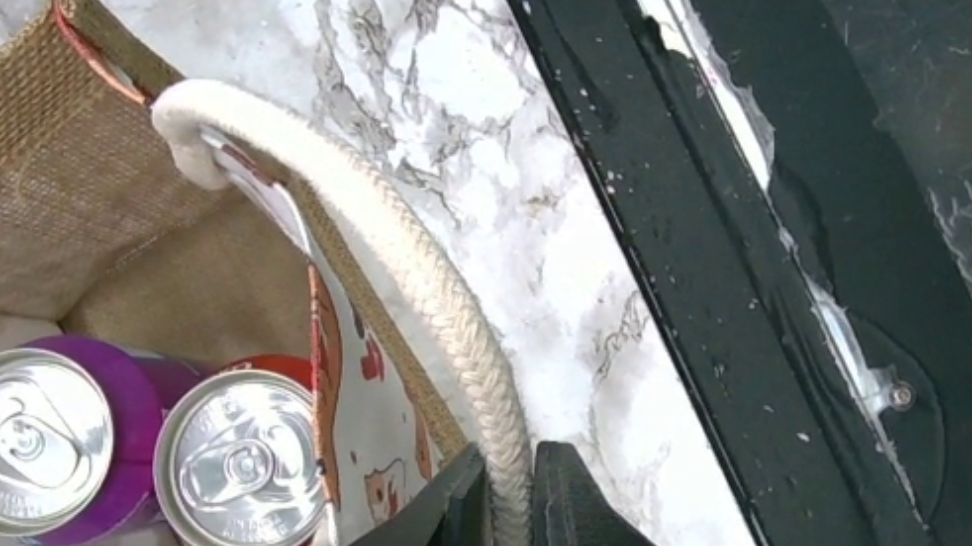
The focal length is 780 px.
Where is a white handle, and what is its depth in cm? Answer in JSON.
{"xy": [353, 190], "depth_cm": 13.8}
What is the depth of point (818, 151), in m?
0.34
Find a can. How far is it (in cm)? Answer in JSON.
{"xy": [44, 432], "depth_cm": 22.0}
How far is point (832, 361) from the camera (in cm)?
33.0
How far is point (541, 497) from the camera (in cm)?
12.3
